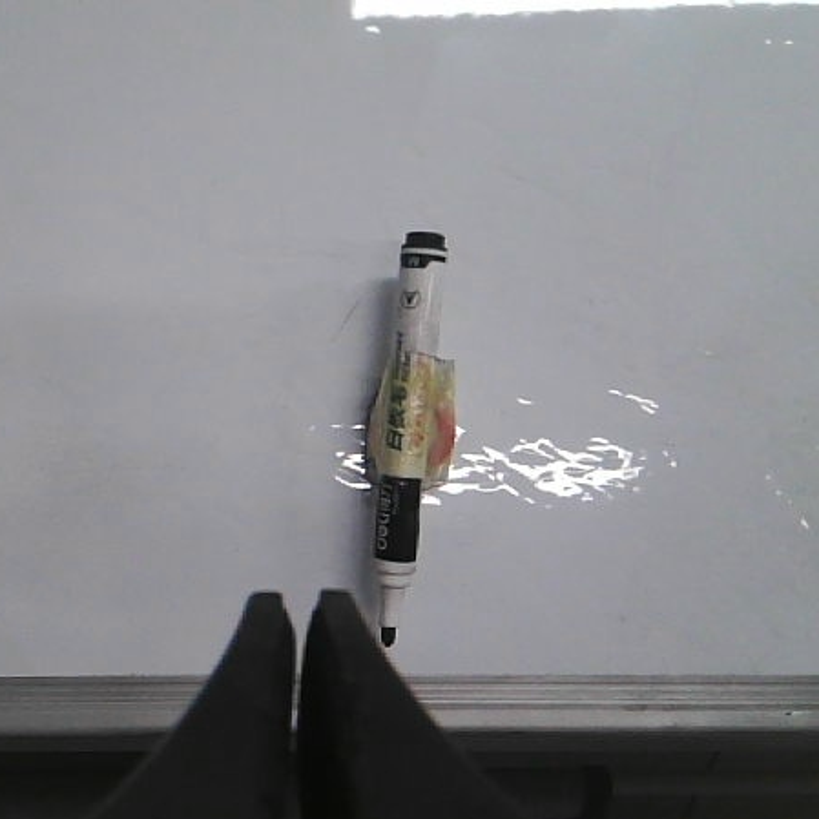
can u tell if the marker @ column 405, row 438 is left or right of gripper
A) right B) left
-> A
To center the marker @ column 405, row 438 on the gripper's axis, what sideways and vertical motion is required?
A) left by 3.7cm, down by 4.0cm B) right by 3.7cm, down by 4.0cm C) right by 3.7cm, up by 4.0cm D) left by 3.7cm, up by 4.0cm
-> B
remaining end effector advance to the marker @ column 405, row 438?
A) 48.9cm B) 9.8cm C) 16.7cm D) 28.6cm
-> C
